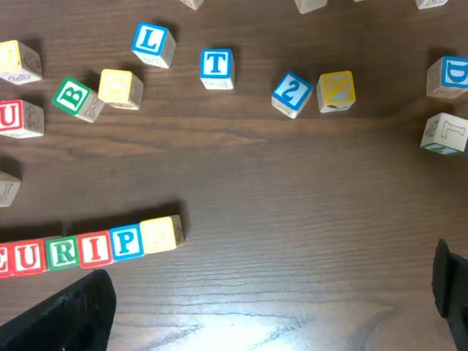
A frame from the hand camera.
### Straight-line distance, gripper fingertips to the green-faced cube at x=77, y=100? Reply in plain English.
From the fingertips, the distance to the green-faced cube at x=77, y=100 comes to 29.4 centimeters.

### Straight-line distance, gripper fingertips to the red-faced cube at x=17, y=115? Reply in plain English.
From the fingertips, the distance to the red-faced cube at x=17, y=115 comes to 32.9 centimeters.

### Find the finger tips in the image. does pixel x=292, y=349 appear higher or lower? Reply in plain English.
Pixel x=292, y=349 is lower in the image.

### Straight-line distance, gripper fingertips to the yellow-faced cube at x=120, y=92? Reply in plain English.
From the fingertips, the distance to the yellow-faced cube at x=120, y=92 comes to 27.4 centimeters.

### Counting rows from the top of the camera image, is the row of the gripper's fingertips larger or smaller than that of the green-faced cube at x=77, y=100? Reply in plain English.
The row number is larger for the gripper's fingertips.

